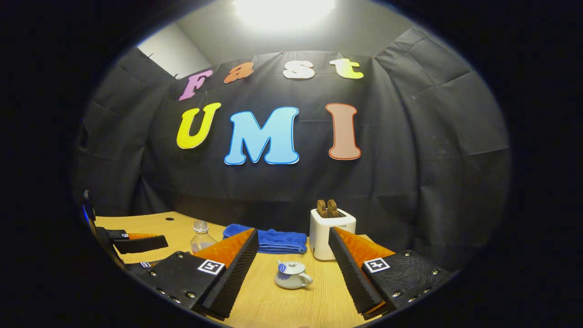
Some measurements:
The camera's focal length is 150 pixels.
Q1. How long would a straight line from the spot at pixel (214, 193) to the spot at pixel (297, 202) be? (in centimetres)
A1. It's about 39.8 centimetres.

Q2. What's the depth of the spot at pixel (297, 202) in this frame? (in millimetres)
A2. Estimated at 604 millimetres.

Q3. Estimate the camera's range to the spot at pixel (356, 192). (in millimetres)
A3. Somewhere near 596 millimetres.

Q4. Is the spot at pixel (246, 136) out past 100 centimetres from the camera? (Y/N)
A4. N

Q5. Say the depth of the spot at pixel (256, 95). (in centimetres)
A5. Looks like 69.6 centimetres.

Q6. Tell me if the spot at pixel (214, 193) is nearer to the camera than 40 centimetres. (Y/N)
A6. N

